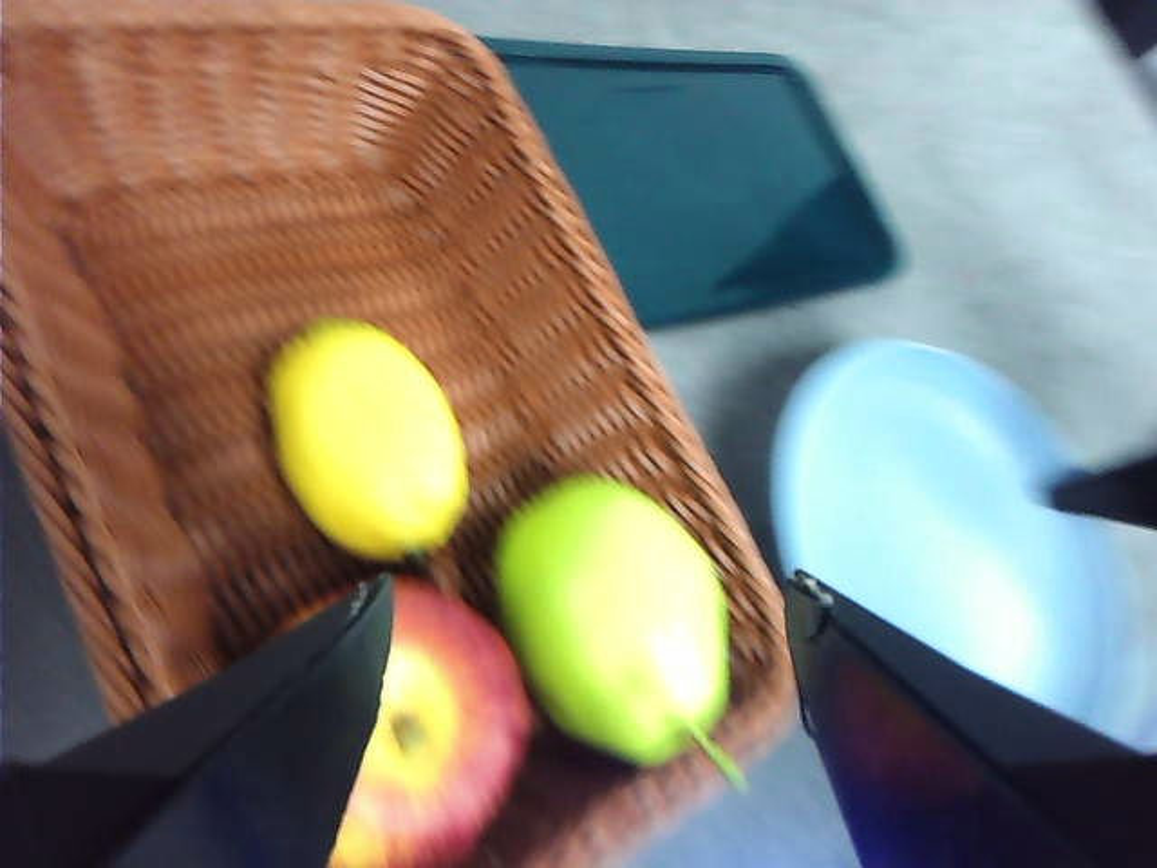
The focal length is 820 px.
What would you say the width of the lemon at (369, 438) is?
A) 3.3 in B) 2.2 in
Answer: B) 2.2 in
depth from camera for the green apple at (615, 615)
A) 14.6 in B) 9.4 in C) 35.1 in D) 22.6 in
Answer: B) 9.4 in
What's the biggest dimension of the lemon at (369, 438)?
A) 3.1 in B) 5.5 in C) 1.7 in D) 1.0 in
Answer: A) 3.1 in
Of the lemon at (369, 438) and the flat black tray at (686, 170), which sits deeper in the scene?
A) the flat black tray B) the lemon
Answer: A) the flat black tray
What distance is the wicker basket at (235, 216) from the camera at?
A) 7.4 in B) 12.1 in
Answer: B) 12.1 in
